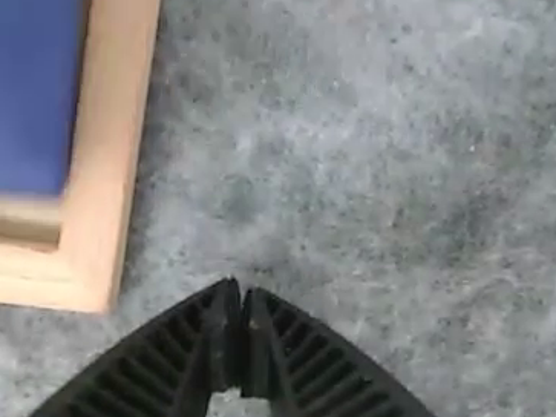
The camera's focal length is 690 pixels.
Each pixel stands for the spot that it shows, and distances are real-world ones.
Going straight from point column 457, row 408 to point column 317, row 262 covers 40 millimeters.
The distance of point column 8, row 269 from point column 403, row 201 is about 71 millimeters.
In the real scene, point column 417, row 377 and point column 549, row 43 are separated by 68 millimeters, point to point.
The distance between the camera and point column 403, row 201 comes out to 130 millimeters.
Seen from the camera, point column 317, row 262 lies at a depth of 130 millimeters.
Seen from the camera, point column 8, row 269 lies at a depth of 118 millimeters.
